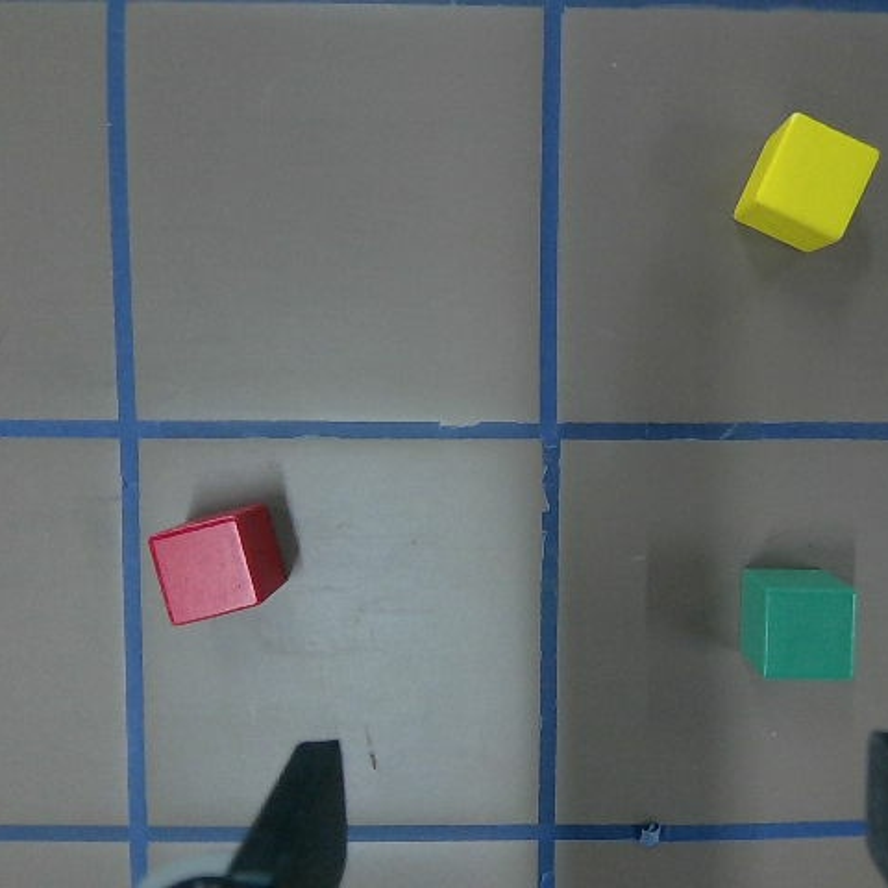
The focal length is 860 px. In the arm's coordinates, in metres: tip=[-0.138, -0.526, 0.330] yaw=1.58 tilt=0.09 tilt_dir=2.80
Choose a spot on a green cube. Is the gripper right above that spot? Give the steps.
Green cube: pixel (796, 611)
Spot straight below the gripper: (540, 533)
Error right in the picture ≈ 0.133 m
Error up in the picture ≈ -0.039 m
Picture right, in the arm's axes = (cos(yaw), sin(yaw)) = (cos(1.58), sin(1.58)) = (-0.009, 1.000)
Picture up, in the arm's axes = (-sin(yaw), cos(yaw)) = (-1.000, -0.009)
Move = error right × picture right + error up × picture up = 0.133 × (-0.009, 1.000) + (-0.039) × (-1.000, -0.009) = (0.038, 0.133) m
Target = tip + move = (-0.138, -0.526) + (0.038, 0.133) = (-0.100, -0.393) m
Length of the move = √(0.038² + 0.133²) = 0.138 m
Lined up (within 0.02 m)? 0.138 ≥ 0.02, so no
